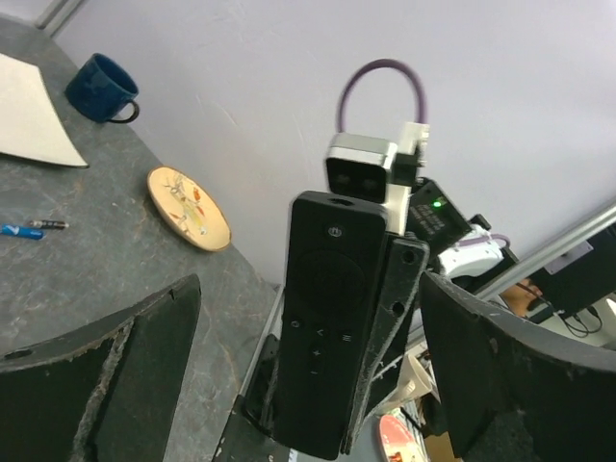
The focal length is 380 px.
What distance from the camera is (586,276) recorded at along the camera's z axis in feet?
2.992

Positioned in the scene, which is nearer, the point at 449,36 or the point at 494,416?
the point at 494,416

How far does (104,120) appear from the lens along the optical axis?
67.8 centimetres

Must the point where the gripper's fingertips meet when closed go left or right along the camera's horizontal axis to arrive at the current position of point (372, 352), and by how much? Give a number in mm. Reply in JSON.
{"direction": "right", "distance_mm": 32}

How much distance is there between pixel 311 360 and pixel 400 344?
89 mm

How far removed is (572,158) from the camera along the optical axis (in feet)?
2.527

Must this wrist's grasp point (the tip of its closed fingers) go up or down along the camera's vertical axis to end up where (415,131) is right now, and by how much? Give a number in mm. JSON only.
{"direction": "up", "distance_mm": 86}

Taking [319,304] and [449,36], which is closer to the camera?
[319,304]

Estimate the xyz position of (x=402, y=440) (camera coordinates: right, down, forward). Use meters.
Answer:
(0.193, 0.455, 0.816)

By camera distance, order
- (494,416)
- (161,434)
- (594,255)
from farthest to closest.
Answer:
(594,255)
(161,434)
(494,416)

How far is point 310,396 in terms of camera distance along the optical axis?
0.186m

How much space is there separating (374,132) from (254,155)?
260 mm

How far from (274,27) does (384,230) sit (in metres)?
0.733

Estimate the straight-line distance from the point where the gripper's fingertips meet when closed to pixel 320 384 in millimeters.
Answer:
64

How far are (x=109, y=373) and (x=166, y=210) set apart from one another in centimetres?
62.2

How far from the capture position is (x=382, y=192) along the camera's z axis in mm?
246

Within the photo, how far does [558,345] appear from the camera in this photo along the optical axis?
0.246ft

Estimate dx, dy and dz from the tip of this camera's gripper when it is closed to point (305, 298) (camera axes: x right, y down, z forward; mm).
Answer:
(-1, 9, 12)

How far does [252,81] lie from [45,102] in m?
0.369

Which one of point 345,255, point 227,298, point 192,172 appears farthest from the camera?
point 192,172

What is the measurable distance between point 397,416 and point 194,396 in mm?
569

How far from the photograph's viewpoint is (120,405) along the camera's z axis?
88mm

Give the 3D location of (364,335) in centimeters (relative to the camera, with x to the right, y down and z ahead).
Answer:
(2.2, 4.5, 16.4)

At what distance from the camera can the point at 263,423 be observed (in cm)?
51.2

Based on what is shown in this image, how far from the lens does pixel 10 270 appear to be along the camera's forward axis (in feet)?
1.220

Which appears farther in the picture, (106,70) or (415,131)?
(106,70)

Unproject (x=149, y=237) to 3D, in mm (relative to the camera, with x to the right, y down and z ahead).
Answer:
(-260, 9, 595)
